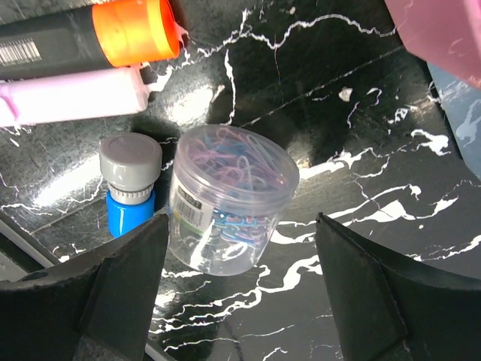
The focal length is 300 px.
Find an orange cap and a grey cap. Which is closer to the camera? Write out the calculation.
Orange cap: at (136, 33), depth ≈ 12.8 cm
Grey cap: at (131, 156), depth ≈ 15.2 cm
Compare the depths: 12.8 < 15.2
Answer: orange cap
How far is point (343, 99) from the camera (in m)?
0.15
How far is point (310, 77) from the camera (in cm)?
14.4
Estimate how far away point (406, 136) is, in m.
0.15
